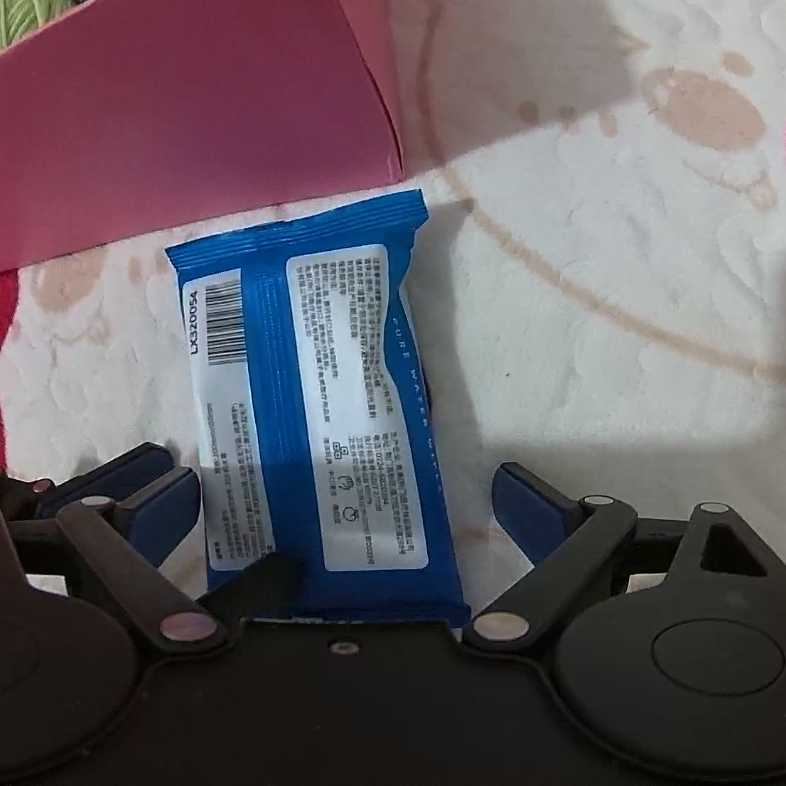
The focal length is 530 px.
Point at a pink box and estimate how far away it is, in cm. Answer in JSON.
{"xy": [229, 78], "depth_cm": 11.1}
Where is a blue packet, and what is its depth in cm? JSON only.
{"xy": [308, 386], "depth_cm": 14.3}
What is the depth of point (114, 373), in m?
0.19
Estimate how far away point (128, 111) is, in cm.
11.7
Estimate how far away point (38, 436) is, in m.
0.20
